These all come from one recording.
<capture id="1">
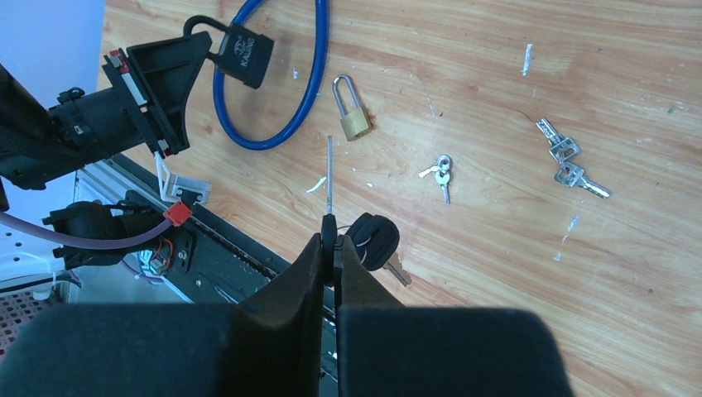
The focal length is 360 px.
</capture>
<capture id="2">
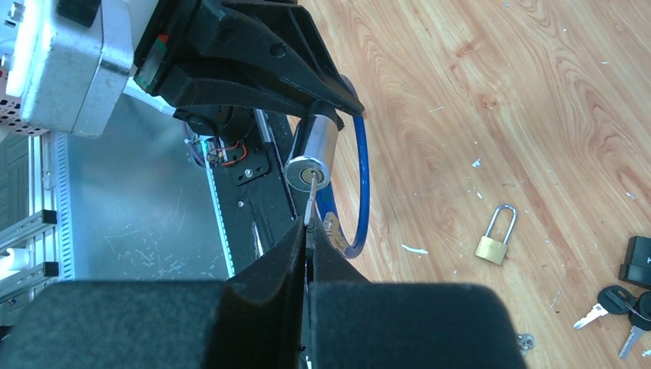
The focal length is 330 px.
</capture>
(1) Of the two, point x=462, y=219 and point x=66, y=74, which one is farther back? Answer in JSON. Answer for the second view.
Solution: {"estimate": "point x=462, y=219"}
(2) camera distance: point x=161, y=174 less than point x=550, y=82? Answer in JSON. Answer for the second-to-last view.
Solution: {"estimate": false}
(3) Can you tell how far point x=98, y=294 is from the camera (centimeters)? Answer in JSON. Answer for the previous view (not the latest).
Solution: {"estimate_cm": 74.4}
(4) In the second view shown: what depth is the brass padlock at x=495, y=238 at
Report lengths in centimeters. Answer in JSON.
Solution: {"estimate_cm": 39.9}
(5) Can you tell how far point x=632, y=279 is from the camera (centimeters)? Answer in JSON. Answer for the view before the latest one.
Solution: {"estimate_cm": 27.5}
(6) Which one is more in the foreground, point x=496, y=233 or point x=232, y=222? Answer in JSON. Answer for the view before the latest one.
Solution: {"estimate": "point x=496, y=233"}
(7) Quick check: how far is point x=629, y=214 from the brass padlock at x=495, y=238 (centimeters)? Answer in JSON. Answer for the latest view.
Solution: {"estimate_cm": 13.8}
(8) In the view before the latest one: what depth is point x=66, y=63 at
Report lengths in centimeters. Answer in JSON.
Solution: {"estimate_cm": 64.7}
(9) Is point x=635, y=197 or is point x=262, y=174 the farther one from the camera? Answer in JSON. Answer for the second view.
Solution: {"estimate": "point x=262, y=174"}
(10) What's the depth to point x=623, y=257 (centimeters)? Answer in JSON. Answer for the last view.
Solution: {"estimate_cm": 35.3}
